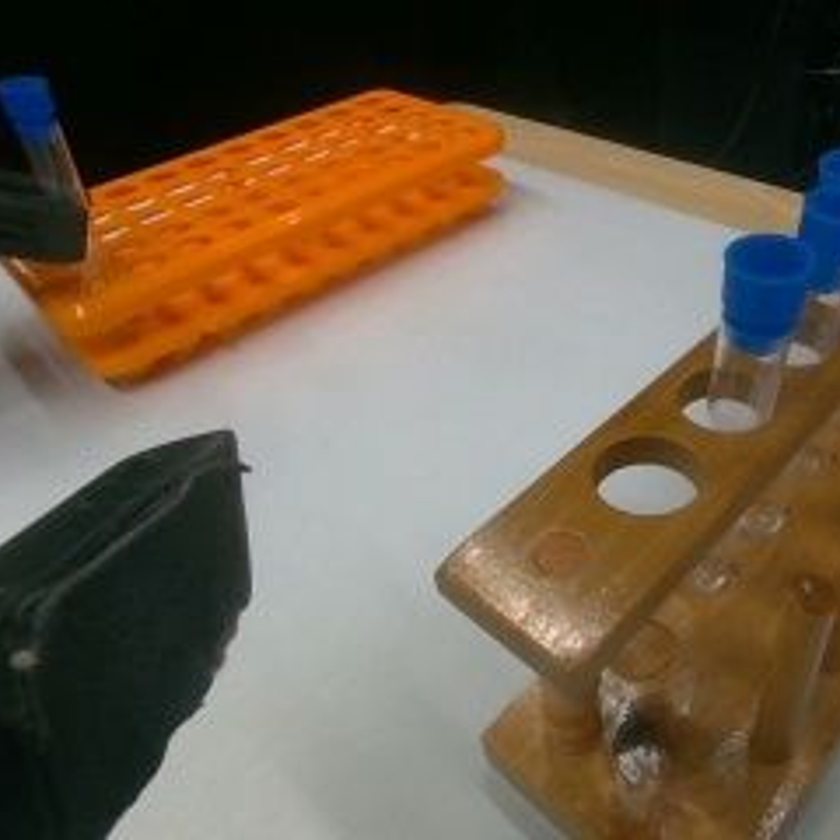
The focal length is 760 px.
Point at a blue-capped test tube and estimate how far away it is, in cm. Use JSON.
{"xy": [768, 260], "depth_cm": 14.6}
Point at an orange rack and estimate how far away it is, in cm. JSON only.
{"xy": [253, 218], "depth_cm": 35.6}
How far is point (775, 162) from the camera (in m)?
1.54
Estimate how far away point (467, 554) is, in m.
0.14
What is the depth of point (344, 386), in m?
0.33
